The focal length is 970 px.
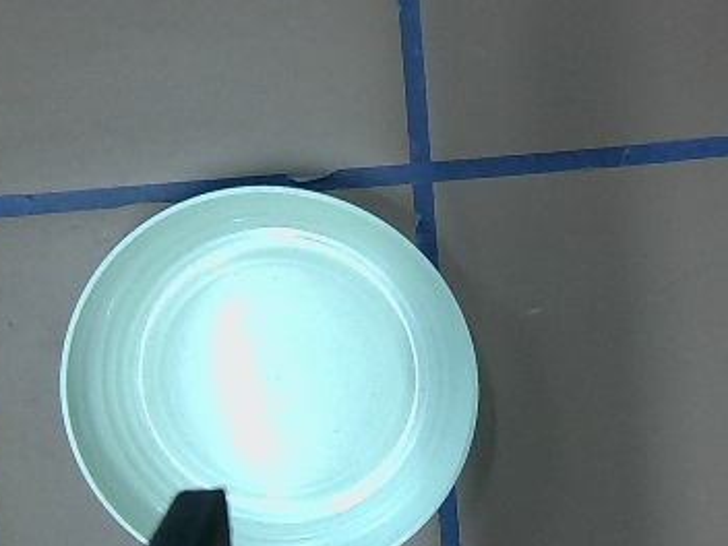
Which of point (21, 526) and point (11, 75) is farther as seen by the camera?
point (21, 526)

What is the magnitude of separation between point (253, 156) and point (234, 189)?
26mm

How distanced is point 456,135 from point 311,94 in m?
0.072

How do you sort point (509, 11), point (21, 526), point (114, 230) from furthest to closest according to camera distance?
point (21, 526)
point (114, 230)
point (509, 11)

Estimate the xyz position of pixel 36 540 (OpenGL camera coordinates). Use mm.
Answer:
(-169, -139, -516)

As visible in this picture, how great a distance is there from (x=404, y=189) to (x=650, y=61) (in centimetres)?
13.3

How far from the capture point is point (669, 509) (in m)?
0.495

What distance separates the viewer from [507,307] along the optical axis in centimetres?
47.9

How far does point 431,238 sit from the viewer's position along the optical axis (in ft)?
1.555

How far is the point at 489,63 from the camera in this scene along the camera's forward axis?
457mm

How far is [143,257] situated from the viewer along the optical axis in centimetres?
46.8

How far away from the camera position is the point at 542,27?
0.453m

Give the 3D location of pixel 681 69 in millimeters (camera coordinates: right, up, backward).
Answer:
(152, 98, -452)

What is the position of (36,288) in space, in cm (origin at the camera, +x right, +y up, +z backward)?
(-16.0, -0.8, -48.9)

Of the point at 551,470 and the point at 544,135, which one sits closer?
the point at 544,135

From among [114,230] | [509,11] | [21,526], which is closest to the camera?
[509,11]

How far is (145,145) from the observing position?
47.3 centimetres

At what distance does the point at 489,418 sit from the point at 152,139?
215 mm

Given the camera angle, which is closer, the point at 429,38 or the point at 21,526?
the point at 429,38

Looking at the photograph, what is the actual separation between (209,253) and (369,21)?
0.438 feet

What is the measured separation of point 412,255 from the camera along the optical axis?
45.6 cm

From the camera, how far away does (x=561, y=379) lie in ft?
1.589

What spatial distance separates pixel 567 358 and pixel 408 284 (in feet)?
0.301
